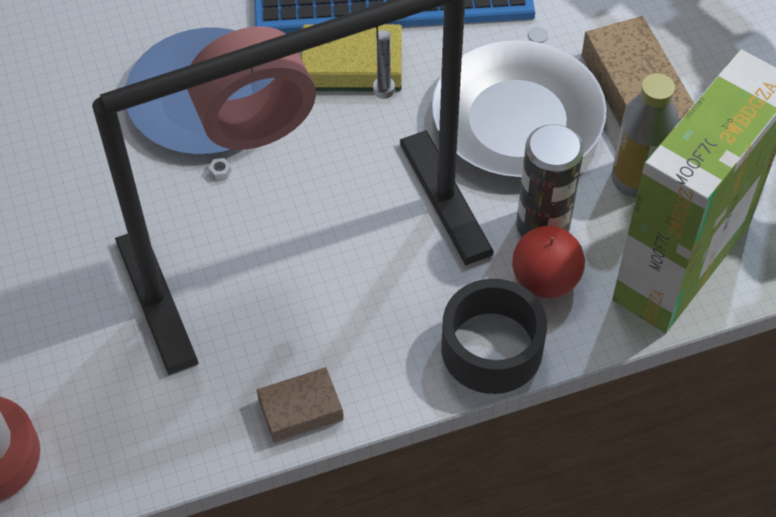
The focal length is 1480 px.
Find the distance between the bolt at (383, 67) and the camera. No need to be exact.
~1.3m.
Give the depth of the can at (549, 178) relative to the camera. No need to be exact.
~1.3m.
Compute the norm of the vector from the box at (300, 405) to the can at (549, 178). No need to be exact.
~0.3m.
Roughly how far is the bolt at (383, 67) from the coin at (538, 35) in the actual scene? No need to be exact.
~0.4m.
